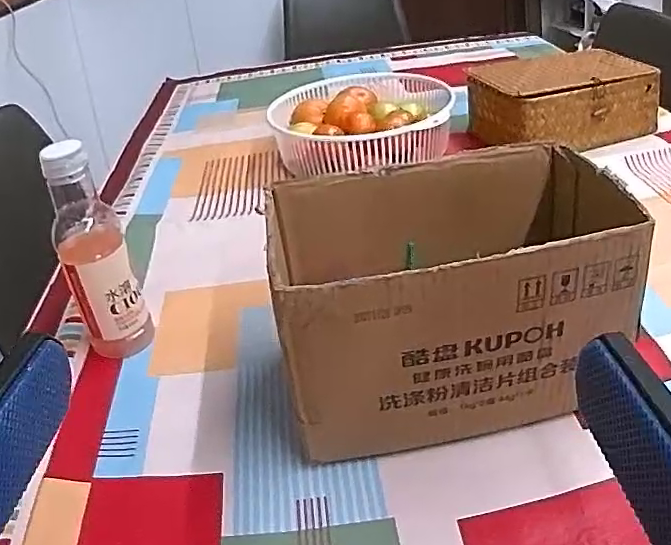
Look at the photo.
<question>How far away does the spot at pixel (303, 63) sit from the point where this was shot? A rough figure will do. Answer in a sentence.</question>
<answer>The camera is 131 cm from the spot at pixel (303, 63).</answer>
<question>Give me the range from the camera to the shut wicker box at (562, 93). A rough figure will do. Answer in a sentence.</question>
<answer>The shut wicker box at (562, 93) sits about 71 cm away.</answer>
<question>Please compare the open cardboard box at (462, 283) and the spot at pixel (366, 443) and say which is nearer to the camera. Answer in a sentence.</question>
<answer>The open cardboard box at (462, 283) is closest.</answer>
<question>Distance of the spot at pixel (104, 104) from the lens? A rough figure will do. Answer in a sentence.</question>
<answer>Its depth is about 212 cm.</answer>
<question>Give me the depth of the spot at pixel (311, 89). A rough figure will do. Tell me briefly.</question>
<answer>Roughly 90 cm.</answer>
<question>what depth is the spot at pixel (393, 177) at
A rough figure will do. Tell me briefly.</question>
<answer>Close to 45 cm.</answer>
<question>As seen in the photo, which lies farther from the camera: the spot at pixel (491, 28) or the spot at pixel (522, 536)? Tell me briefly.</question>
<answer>Looks like the spot at pixel (491, 28).</answer>
